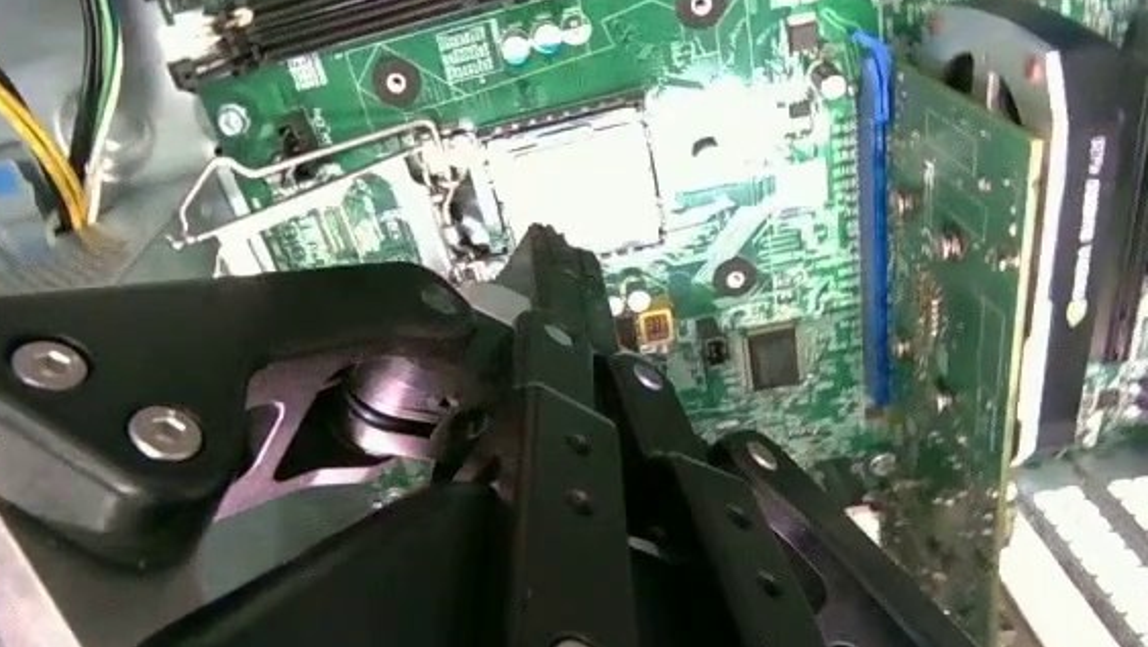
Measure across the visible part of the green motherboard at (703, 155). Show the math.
Real span ≈ 16.3 cm
Opposite edges: (292, 54), (1033, 237)
Span in pixels = √((1033 − 292)² + (237 − 54)²) = 763 px
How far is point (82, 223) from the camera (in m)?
0.208
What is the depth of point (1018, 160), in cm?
13.5
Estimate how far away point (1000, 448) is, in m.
0.165
